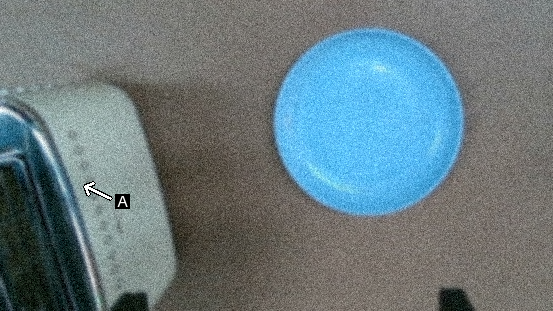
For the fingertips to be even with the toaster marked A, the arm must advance 0.227 m.
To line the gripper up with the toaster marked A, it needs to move 0.186 m to the left.
